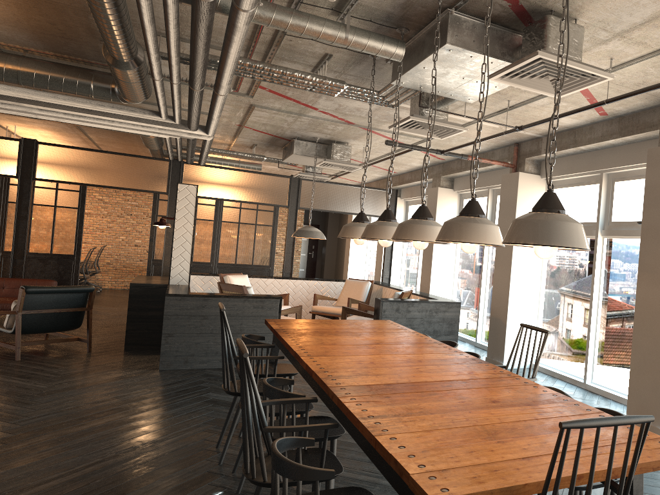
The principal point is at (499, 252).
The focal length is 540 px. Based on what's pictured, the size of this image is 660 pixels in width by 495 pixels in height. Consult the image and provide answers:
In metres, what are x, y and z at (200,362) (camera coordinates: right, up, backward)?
(-3.31, -1.21, -5.93)

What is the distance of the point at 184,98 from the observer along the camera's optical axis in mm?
6472

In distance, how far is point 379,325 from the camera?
194 inches

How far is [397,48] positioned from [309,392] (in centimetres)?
347

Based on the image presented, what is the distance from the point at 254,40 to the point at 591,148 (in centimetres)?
372

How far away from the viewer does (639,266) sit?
5.22m

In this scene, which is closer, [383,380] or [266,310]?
[383,380]

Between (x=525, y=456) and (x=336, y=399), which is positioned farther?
(x=336, y=399)

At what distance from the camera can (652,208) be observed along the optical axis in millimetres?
5128

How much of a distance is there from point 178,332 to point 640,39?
545cm

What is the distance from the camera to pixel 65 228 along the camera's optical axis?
9.42 meters

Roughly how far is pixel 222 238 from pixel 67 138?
11.1 feet

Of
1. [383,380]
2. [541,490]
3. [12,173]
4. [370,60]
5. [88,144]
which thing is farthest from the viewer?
[88,144]

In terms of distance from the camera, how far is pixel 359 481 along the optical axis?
11.3 ft

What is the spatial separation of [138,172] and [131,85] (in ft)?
17.0

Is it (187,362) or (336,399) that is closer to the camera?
(336,399)

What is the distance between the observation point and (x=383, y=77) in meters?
5.04

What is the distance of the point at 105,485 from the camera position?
3115 millimetres

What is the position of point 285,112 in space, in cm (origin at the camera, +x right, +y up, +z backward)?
(-269, 175, -669)

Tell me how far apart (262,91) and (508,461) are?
17.7 feet

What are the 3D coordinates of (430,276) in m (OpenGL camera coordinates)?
(-1.26, -0.42, -9.69)

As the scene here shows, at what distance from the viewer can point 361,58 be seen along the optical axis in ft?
15.1

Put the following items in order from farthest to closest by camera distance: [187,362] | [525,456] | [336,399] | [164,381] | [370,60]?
1. [187,362]
2. [164,381]
3. [370,60]
4. [336,399]
5. [525,456]
